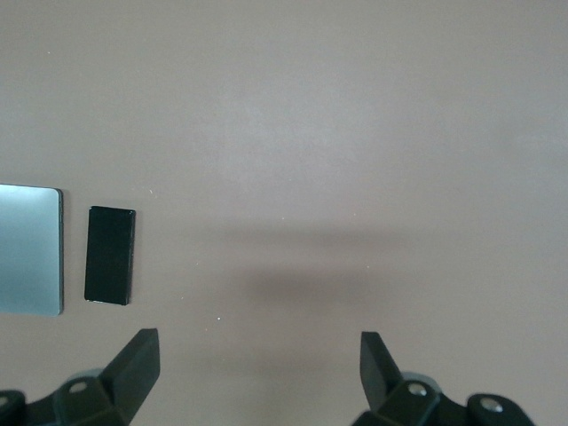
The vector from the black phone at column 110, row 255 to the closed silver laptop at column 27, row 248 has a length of 14 cm.
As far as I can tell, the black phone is 55 cm from the camera.
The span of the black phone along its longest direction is 16 cm.
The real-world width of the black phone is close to 7 cm.
